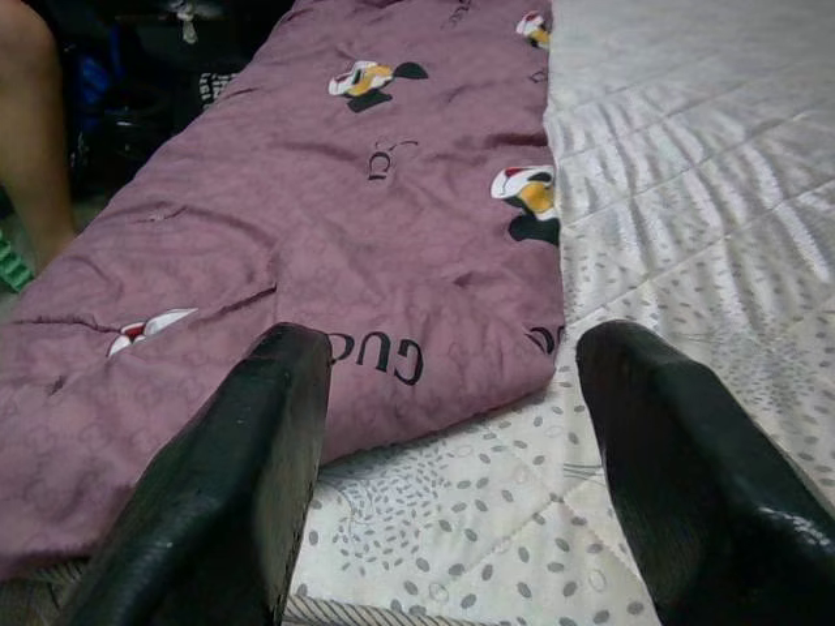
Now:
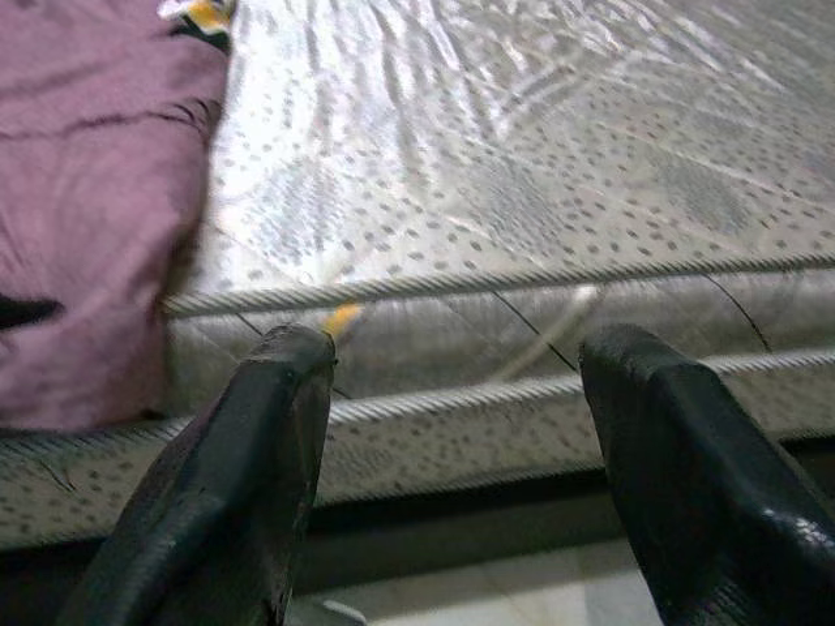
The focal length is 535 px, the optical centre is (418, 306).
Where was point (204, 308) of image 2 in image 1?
out of view
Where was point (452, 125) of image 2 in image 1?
out of view
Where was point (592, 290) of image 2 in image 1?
out of view
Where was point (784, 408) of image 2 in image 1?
out of view
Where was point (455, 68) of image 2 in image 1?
[826, 279]
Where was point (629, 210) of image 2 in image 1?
out of view
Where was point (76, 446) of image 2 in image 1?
out of view
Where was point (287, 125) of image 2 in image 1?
hidden
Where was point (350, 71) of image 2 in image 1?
[692, 274]
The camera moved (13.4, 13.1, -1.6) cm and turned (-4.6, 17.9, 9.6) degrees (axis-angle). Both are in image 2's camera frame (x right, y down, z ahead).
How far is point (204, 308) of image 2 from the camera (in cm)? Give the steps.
Same point in image 1: out of view, so can't triangulate
Depth by eye: about 28.9 cm
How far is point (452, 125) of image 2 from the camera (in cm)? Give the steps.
Same point in image 1: out of view, so can't triangulate
Depth by eye: about 44.5 cm
